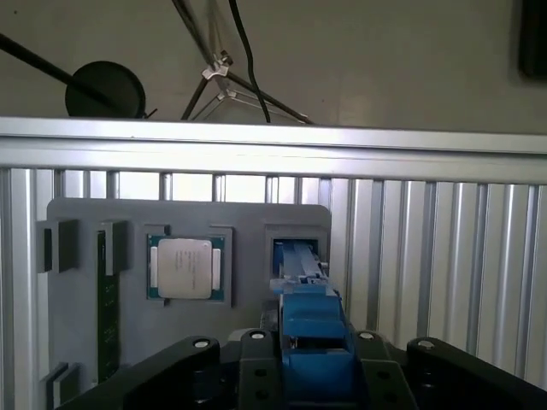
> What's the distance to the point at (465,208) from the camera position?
25.8 cm
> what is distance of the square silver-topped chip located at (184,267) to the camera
23.3 cm
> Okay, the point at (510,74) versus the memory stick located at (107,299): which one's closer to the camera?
the memory stick located at (107,299)
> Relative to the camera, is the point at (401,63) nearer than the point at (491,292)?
nope
